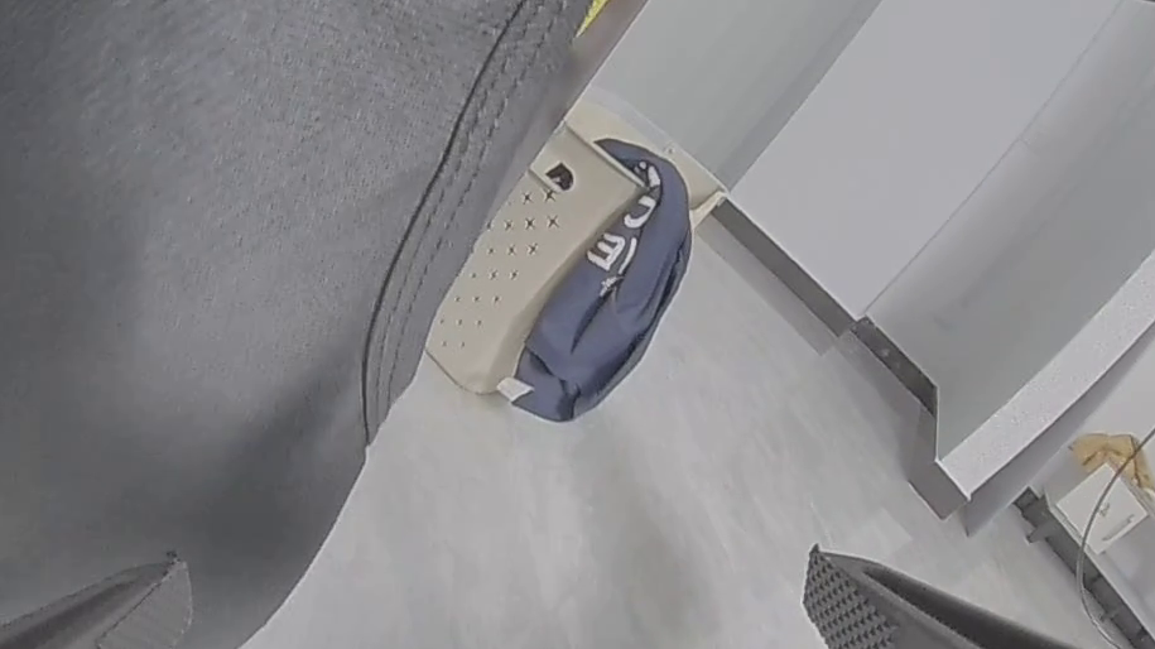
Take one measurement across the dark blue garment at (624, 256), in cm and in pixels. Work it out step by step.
Real size ≈ 30.5 cm
Opposite edges: (564, 420), (660, 160)
Apparent size = √((660 − 564)² + (420 − 160)²) = 277 px
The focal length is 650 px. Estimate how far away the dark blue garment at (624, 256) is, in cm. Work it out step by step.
Distance = focal length × real size / apparent size = 650 × 30.5 / 277 = 71.6 cm
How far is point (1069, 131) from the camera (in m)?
1.812
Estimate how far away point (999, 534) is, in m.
1.641
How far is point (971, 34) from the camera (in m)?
1.927
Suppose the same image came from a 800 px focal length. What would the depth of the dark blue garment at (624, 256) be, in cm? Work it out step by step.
Distance = focal length × real size / apparent size = 800 × 30.5 / 277 = 88.1 cm
